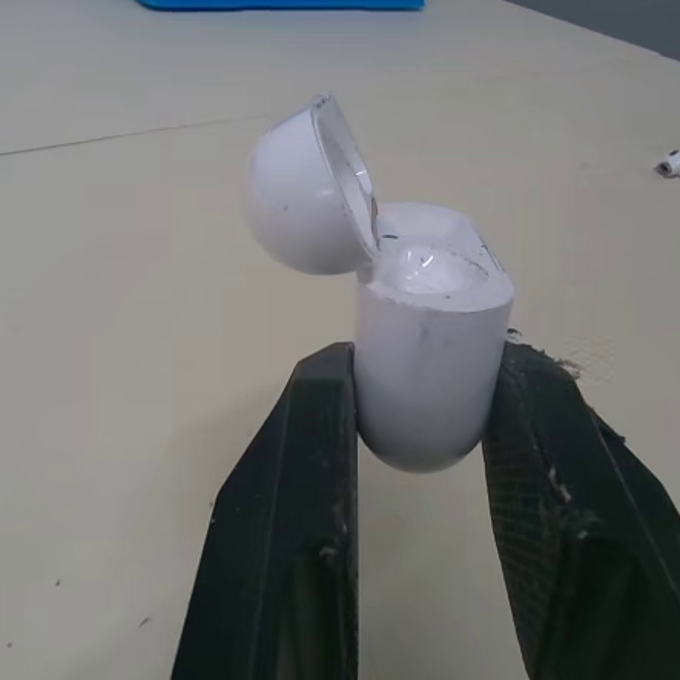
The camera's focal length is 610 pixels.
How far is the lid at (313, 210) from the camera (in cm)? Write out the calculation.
True span ~ 2.0 cm
Edge pixels: (277, 127), (340, 272)
Apparent span = sqrt((340 - 277)**2 + (272 - 127)**2) = 158 px
Distance = focal length * true span / apparent span = 610 * 2.0 / 158 = 7.7 cm
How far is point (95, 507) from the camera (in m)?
0.137
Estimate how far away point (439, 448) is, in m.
0.081
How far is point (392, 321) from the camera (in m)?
0.074
